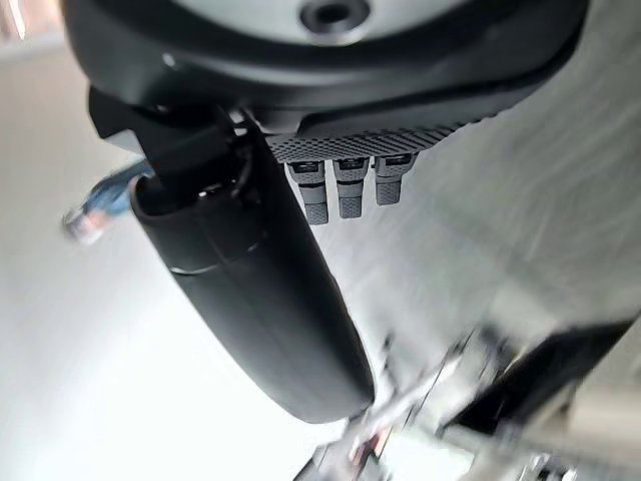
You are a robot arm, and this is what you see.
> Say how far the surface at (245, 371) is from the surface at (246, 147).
I'd say 6.2 cm.
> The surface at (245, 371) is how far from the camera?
Somewhere near 8.8 cm.
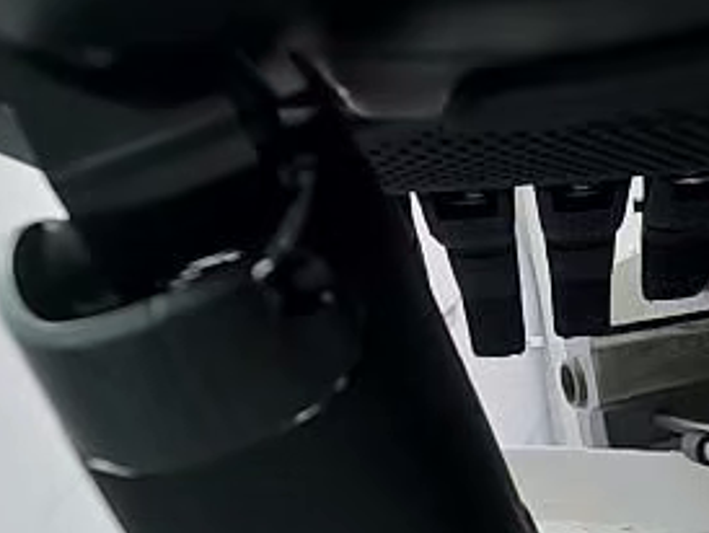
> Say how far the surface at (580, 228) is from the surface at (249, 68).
I'd say 9.6 cm.
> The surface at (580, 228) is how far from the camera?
Somewhere near 14.3 cm.
